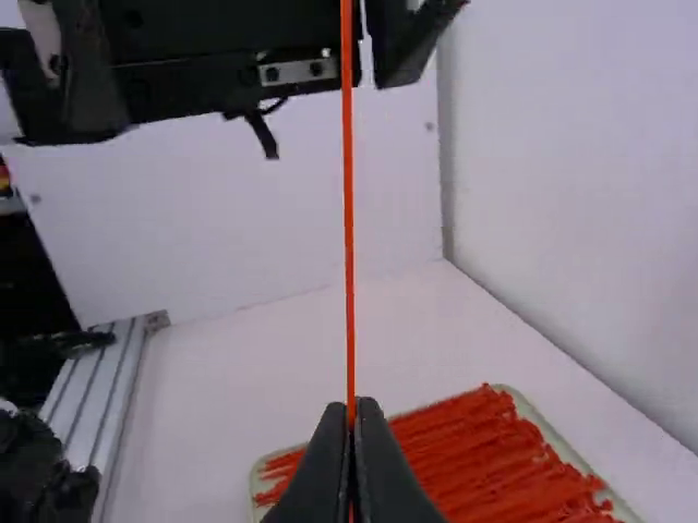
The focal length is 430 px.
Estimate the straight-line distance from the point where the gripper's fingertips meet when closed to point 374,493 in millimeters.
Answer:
38

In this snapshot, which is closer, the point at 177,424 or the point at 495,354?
the point at 177,424

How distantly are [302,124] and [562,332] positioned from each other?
0.58 meters

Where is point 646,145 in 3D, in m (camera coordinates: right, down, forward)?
(0.343, -0.140, 0.490)

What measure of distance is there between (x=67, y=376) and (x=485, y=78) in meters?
0.86

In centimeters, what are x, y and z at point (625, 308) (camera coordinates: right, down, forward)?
(36.7, 5.7, 56.6)

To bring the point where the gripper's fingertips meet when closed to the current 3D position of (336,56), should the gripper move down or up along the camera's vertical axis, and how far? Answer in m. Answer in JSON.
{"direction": "up", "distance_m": 0.127}

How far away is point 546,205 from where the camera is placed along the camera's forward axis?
0.67 m

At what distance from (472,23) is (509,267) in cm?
44.2

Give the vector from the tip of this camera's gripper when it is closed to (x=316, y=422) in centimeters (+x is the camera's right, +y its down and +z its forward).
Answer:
(-4.7, 18.2, 50.0)

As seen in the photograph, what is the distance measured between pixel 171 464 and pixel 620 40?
2.492 feet

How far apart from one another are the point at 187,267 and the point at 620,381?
0.75 metres

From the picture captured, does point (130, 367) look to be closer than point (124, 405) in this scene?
No

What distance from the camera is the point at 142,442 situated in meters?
0.59

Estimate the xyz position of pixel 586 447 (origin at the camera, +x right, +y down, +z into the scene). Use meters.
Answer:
(0.286, 0.219, 0.513)

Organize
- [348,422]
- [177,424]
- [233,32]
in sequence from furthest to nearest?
[177,424] → [233,32] → [348,422]

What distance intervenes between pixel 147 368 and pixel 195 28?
0.71 meters

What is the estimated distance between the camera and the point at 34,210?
71.4cm

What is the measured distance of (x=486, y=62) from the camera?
736 millimetres

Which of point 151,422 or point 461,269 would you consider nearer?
point 151,422

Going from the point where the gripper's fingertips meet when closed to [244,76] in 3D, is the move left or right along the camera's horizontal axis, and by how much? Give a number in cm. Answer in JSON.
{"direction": "left", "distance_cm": 4.2}

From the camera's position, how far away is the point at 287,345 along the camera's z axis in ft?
2.50

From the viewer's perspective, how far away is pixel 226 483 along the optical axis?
1.707ft

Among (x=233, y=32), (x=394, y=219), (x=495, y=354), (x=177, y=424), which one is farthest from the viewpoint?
(x=394, y=219)

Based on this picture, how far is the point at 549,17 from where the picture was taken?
0.58 metres

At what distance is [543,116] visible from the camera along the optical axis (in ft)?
2.08

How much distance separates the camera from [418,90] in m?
0.83
